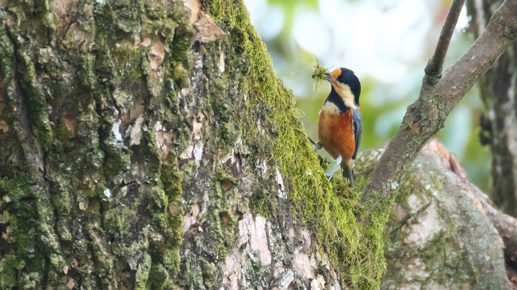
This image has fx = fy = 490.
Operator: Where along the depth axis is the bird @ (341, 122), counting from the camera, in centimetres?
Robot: About 48.1cm from the camera.
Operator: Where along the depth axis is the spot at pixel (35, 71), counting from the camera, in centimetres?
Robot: About 22.7cm from the camera.
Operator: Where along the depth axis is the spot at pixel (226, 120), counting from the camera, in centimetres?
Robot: About 25.5cm from the camera.
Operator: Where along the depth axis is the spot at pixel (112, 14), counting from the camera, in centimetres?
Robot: About 23.4cm from the camera.
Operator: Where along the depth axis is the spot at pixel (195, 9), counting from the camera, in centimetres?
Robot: About 25.0cm from the camera.
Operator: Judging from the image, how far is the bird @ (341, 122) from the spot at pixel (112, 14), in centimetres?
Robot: approx 29.3cm
